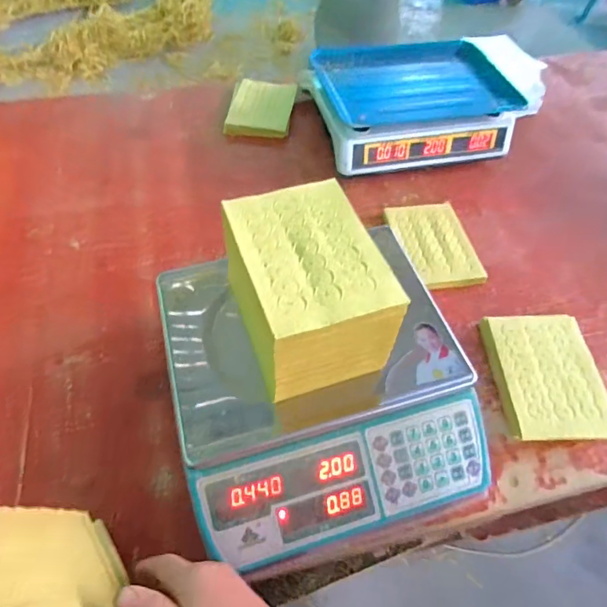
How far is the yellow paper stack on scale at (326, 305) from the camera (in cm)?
43.7
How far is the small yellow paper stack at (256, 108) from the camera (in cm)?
87.0
